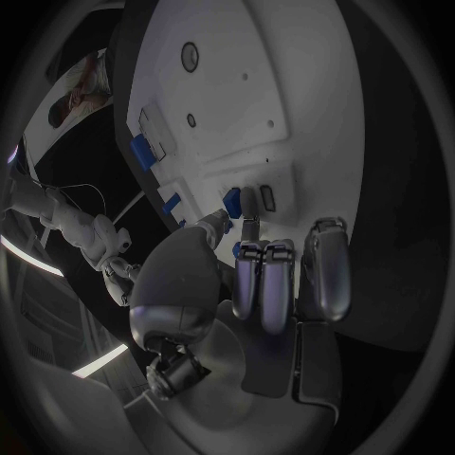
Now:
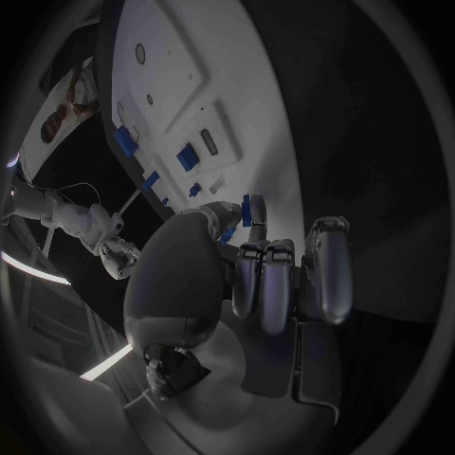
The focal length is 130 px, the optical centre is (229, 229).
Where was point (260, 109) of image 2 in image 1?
[334, 190]
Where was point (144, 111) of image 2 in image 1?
[175, 128]
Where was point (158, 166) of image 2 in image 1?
[182, 189]
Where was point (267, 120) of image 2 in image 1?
[337, 202]
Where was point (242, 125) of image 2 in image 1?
[309, 195]
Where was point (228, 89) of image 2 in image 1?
[308, 157]
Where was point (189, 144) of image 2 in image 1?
[238, 189]
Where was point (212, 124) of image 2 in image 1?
[280, 185]
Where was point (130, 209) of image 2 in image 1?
[132, 212]
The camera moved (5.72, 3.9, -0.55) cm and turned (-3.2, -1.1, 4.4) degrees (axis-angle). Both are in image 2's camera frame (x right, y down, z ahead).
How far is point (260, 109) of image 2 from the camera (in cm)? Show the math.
Match in image 1: (334, 190)
Lens distortion: too large to triangulate
Estimated depth ≈ 8.2 cm
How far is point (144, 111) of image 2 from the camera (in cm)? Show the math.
Match in image 1: (175, 128)
Lens distortion: too large to triangulate
Estimated depth ≈ 14.8 cm
